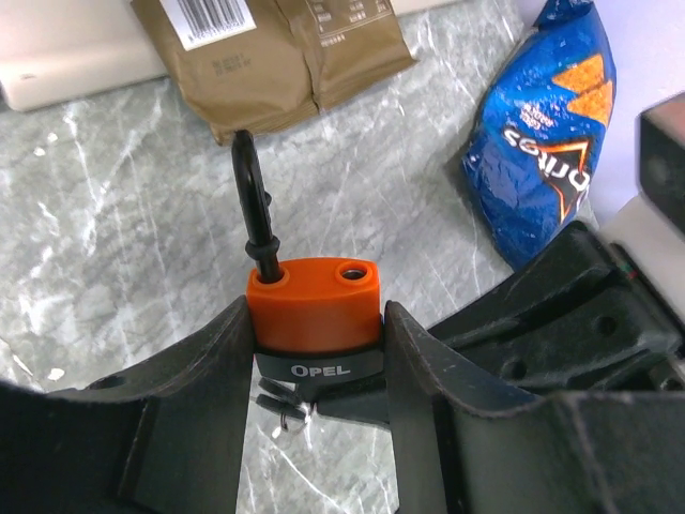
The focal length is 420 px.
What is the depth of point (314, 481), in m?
0.309
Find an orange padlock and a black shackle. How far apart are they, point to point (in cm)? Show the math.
Orange padlock: pixel (315, 306), depth ≈ 12.6 cm
Black shackle: pixel (253, 197), depth ≈ 11.4 cm
Difference across the image ≈ 3.5 cm
Depth difference = 12.6 − 11.4 = 1.2 cm
Distance = √(difference across the image² + depth difference²) = √(3.5² + 1.2²) = 3.7 cm
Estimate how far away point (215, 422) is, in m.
0.094
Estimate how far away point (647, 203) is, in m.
0.154
